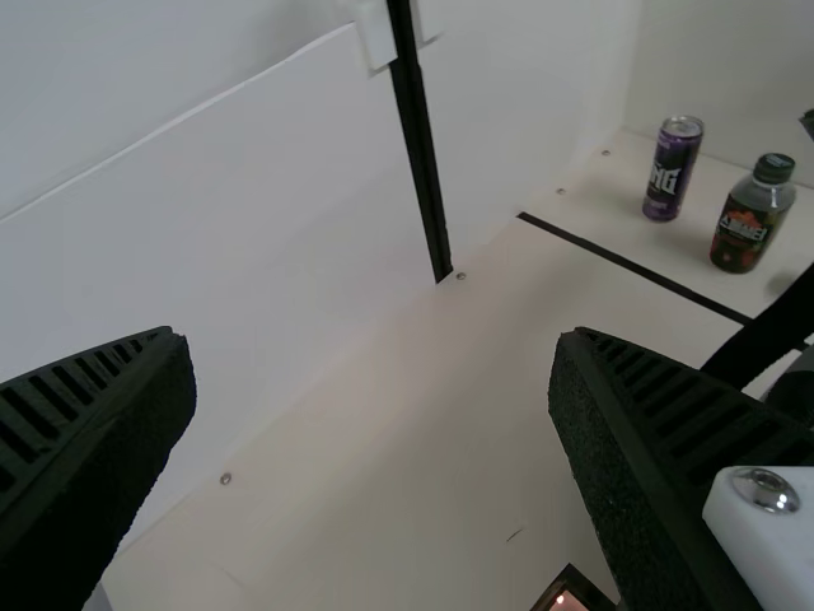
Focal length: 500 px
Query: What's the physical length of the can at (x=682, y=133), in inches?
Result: 6.2 inches
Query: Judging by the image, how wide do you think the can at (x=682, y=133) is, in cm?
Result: 5.4 centimetres
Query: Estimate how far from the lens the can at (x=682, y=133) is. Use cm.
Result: 67.7 centimetres
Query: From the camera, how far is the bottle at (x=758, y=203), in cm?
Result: 60.7 centimetres
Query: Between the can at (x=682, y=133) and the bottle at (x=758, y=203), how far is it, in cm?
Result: 14.1 centimetres
